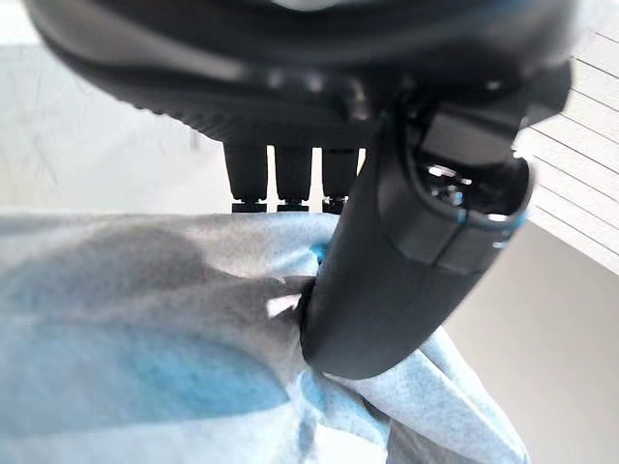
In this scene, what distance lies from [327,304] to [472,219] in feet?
0.136

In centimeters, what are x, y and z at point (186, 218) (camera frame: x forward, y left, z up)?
(10.3, 4.8, 0.9)

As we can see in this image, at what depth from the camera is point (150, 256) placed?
94 mm

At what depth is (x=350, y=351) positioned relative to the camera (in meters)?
0.082

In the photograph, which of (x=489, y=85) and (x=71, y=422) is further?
(x=71, y=422)

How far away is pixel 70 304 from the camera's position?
0.086 metres

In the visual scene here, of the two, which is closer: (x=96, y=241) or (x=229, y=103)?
(x=229, y=103)

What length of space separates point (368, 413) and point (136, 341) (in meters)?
0.079

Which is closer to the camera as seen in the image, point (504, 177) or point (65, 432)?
point (504, 177)

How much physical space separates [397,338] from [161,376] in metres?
0.067

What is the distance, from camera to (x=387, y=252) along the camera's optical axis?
0.178 ft

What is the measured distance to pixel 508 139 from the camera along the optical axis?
4.7 cm

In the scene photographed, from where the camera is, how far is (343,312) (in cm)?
7.2

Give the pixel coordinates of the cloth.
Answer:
(145, 338)

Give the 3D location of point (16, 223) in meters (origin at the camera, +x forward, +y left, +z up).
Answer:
(0.096, 0.101, 0.006)

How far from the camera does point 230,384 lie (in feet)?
0.287

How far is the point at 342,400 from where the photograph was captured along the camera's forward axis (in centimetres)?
10.2

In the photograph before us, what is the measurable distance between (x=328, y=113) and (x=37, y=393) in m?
0.098
